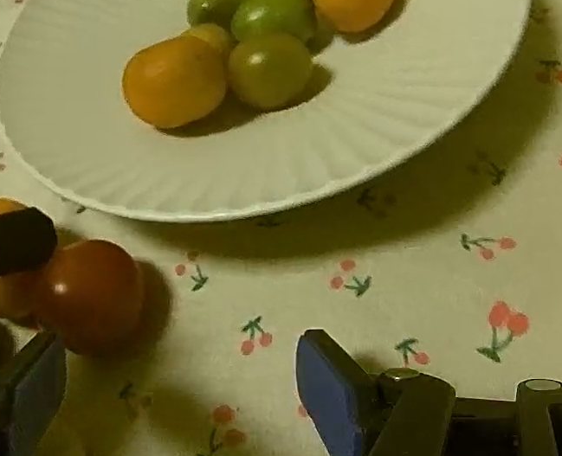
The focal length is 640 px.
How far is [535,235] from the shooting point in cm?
19.3

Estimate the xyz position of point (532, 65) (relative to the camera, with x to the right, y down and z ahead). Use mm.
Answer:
(99, -61, 231)

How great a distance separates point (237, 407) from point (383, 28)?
151mm

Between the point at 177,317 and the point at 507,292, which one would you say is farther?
the point at 177,317

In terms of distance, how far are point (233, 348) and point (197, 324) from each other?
1.5cm

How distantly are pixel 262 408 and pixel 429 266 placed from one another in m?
0.07

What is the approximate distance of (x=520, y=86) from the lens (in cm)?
22.6

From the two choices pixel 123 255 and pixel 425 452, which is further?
pixel 123 255

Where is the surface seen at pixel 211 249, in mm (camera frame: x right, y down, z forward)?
(-23, 7, 218)

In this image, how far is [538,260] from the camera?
18.8 cm

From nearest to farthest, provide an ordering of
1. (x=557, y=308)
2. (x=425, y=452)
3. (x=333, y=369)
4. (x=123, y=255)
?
(x=425, y=452), (x=333, y=369), (x=557, y=308), (x=123, y=255)

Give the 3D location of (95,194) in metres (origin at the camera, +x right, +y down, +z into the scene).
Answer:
(-0.057, -0.010, 0.193)

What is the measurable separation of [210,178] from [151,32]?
10.8cm

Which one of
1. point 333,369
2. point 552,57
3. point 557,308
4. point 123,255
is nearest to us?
point 333,369

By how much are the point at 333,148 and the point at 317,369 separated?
3.60 inches

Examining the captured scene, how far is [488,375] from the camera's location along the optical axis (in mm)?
173

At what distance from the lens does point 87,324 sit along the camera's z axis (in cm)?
18.9

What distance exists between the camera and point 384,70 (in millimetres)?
225

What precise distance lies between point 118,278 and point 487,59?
13.3 cm

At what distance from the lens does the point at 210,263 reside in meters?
0.21

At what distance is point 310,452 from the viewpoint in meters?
0.17

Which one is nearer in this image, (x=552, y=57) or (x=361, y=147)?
(x=361, y=147)

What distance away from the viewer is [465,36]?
0.20 metres
